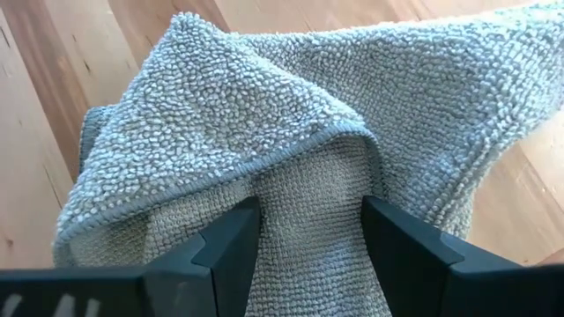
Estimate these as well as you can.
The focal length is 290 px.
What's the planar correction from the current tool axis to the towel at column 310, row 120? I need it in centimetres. left by 0.2, up by 3.4
